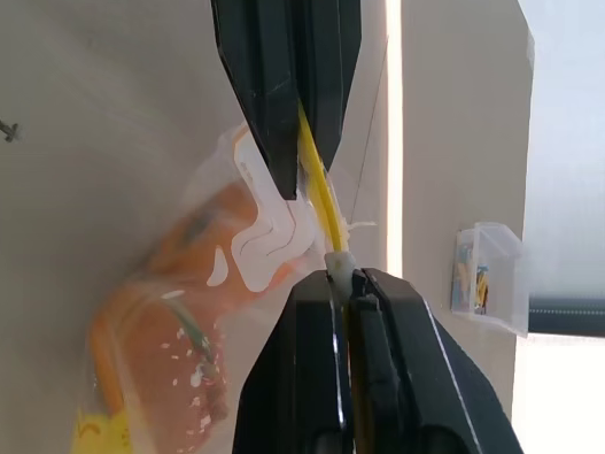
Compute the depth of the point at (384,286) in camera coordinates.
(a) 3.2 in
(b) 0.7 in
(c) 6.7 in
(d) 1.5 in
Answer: a
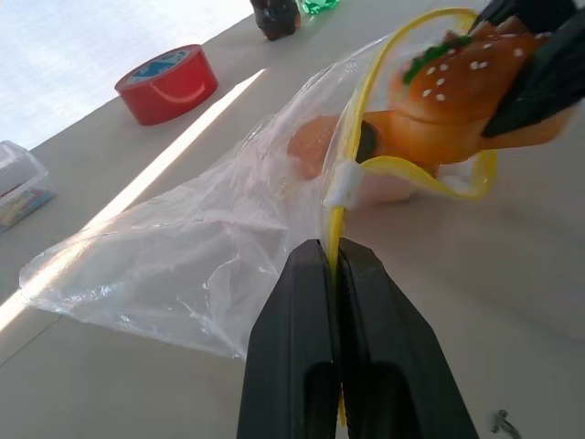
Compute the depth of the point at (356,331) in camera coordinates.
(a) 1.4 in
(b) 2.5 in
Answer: b
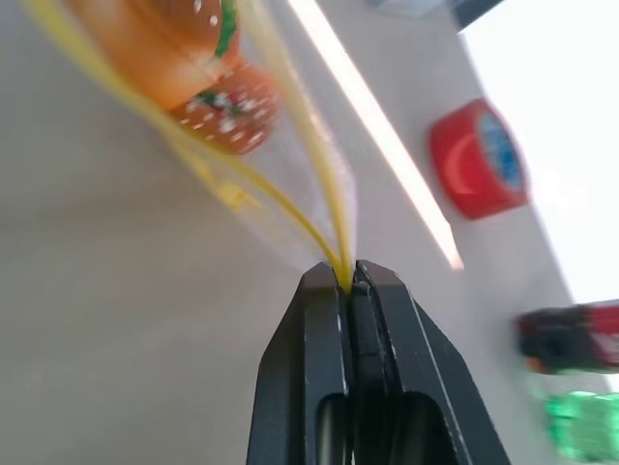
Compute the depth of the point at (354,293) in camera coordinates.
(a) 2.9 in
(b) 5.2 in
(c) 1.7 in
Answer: a
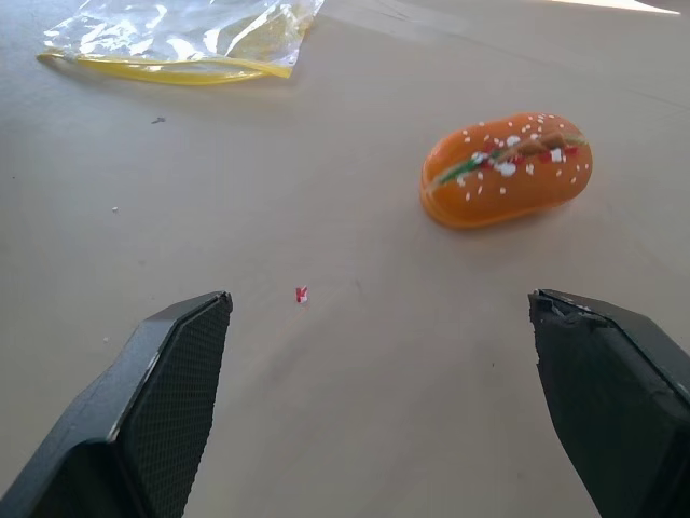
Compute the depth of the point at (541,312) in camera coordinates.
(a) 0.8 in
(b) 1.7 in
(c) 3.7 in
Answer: c
